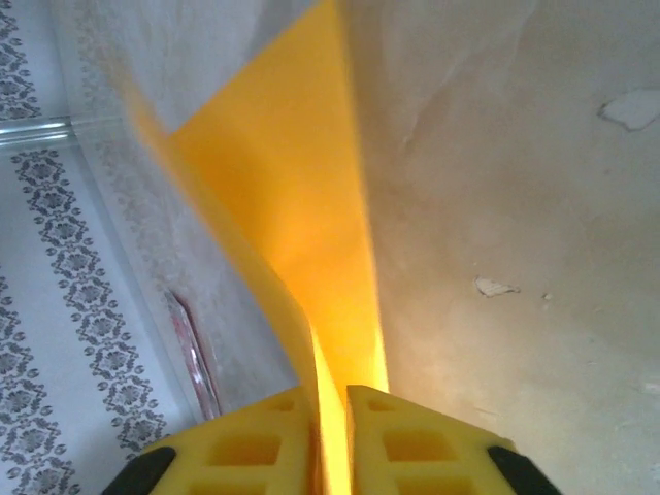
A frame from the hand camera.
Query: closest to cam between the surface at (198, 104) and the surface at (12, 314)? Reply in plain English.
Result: Comparing the surface at (198, 104) with the surface at (12, 314), the nearer to the camera is the surface at (198, 104).
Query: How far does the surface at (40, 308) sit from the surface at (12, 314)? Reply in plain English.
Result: distance from the surface at (12, 314) to the surface at (40, 308) is roughly 3.5 centimeters
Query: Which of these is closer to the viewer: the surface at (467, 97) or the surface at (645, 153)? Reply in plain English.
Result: In this photo, of the surface at (467, 97) and the surface at (645, 153), the one closer to the camera is the surface at (645, 153).
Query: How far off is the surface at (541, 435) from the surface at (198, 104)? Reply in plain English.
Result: Measured point to point, the surface at (198, 104) and the surface at (541, 435) are 22.0 centimeters apart.
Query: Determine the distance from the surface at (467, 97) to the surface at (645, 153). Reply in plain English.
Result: The straight-line distance between the surface at (467, 97) and the surface at (645, 153) is 3.8 centimeters.
